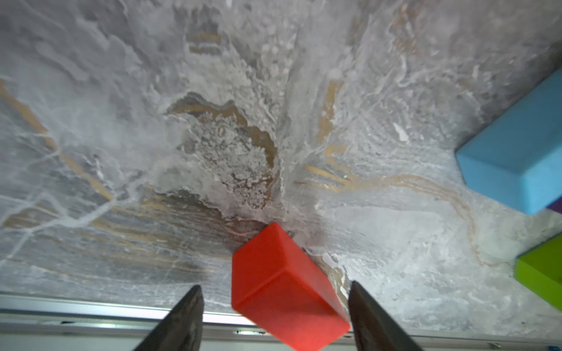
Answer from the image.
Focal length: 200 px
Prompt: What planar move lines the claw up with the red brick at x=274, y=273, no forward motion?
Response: 0.001 m left, then 0.024 m up.

